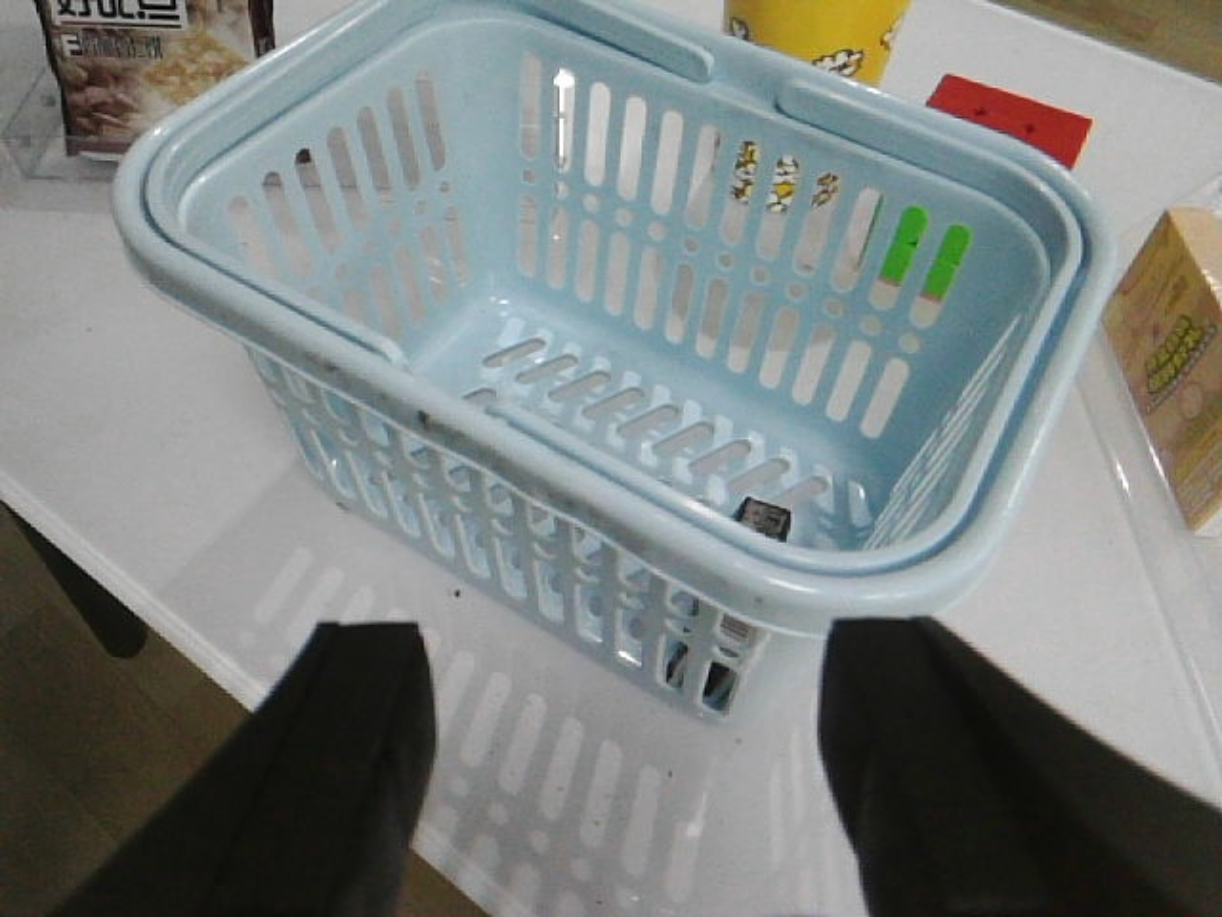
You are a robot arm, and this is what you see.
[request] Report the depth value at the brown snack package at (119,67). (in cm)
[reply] The brown snack package at (119,67) lies at roughly 56.7 centimetres from the camera.
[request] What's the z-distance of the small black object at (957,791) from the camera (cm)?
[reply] The distance between the camera and the small black object at (957,791) comes out to 8.3 centimetres.
